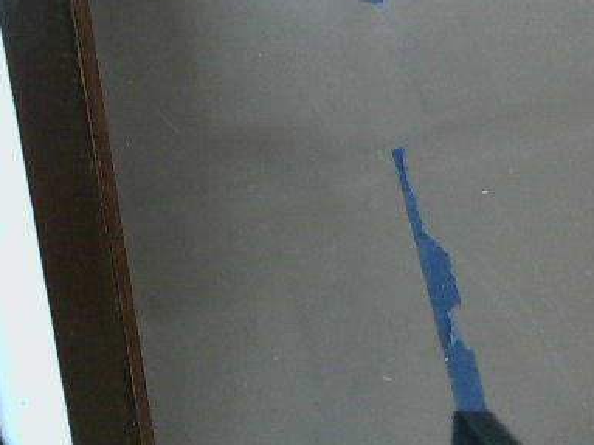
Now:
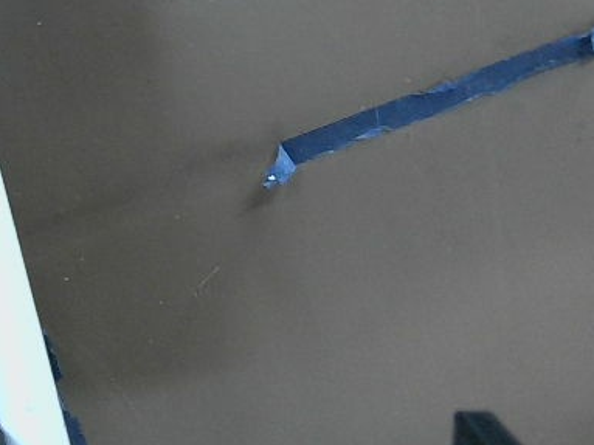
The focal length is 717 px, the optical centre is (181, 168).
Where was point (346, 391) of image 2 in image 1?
out of view
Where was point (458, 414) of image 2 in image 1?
on the gripper
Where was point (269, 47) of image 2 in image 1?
out of view
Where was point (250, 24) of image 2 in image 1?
out of view
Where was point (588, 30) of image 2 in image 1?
out of view
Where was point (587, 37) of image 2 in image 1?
out of view
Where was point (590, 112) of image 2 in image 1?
out of view
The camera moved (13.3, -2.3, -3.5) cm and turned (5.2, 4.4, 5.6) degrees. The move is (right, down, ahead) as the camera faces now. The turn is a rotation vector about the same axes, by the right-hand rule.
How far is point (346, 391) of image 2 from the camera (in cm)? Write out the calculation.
In image 1: out of view, so can't triangulate
Depth by eye ≈ 26.0 cm
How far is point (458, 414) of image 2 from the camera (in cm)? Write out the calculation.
In image 1: it moves with the camera, so can't triangulate
Depth by eye ≈ 14.6 cm
